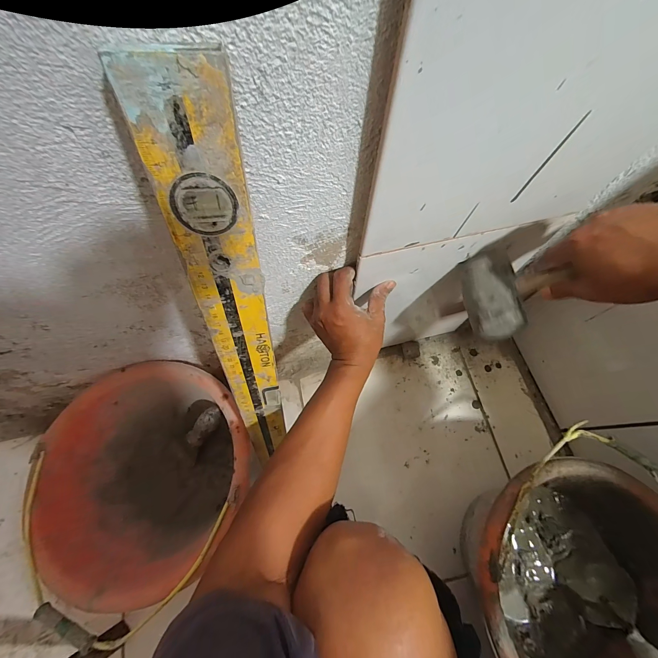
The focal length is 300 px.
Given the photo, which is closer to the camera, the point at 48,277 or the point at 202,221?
the point at 202,221

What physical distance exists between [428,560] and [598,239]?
21.68 inches

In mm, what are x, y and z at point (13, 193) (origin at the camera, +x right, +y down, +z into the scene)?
(-192, -82, 185)

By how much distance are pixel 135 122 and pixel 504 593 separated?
2.287 feet

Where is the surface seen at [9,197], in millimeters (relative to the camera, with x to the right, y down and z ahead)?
(-196, -81, 187)

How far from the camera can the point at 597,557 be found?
449 millimetres

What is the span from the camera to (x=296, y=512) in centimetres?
25.7

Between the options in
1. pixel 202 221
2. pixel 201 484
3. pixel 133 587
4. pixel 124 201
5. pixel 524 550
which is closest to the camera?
pixel 202 221

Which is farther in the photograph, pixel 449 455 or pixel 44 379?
pixel 449 455

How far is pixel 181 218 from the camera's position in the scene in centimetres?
17.6

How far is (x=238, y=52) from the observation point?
5.72 inches

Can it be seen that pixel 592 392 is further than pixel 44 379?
Yes

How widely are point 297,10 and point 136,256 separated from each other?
210mm

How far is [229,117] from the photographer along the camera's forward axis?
145 millimetres

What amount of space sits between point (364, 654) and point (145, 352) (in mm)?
417

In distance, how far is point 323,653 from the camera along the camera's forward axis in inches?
7.18

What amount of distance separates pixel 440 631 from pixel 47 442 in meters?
0.50

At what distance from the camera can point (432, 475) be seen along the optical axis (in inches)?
22.48

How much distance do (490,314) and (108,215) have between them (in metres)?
0.36

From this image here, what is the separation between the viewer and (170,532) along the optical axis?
0.51m

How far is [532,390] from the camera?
62.8cm

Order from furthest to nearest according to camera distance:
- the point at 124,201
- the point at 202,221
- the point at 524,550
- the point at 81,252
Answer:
the point at 524,550 → the point at 81,252 → the point at 124,201 → the point at 202,221

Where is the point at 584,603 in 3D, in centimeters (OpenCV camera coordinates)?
(37.6, 40.4, 44.7)
